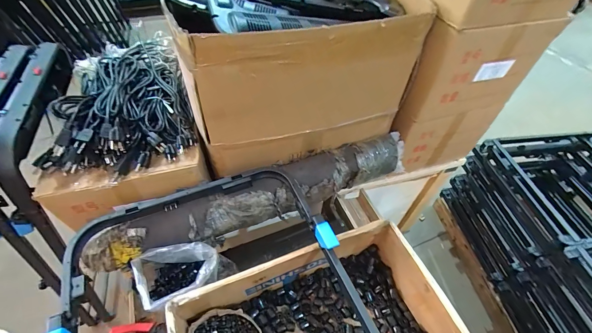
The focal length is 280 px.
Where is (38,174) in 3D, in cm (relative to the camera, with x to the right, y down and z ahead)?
(-55.4, 1.7, 61.3)

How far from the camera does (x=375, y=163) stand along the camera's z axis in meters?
0.815

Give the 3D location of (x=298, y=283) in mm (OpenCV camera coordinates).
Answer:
(8, 305, 741)

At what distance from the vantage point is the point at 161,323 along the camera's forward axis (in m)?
0.710

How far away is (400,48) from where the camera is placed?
0.622m

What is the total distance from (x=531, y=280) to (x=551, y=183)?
2.318 feet

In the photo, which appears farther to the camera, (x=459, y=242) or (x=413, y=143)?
(x=459, y=242)

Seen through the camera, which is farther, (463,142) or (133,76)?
(463,142)

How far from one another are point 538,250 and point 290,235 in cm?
92.6

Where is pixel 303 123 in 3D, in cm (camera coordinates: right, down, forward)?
(1.8, -10.6, 69.6)

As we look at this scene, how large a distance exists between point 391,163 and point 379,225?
0.793 ft

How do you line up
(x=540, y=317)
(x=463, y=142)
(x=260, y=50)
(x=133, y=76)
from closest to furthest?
1. (x=260, y=50)
2. (x=133, y=76)
3. (x=463, y=142)
4. (x=540, y=317)

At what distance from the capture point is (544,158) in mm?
1434

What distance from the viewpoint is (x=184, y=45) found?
500 mm

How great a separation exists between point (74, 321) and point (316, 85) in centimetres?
62.6

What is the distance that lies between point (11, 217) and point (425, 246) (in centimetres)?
166.8

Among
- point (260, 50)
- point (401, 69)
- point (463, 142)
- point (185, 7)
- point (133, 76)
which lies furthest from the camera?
point (463, 142)

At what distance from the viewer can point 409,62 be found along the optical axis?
664 millimetres

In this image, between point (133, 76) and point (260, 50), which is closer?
point (260, 50)

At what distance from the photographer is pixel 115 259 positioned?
637 mm

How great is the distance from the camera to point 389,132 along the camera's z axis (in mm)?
858

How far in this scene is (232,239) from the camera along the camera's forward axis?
3.494ft

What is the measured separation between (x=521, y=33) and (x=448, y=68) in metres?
0.173
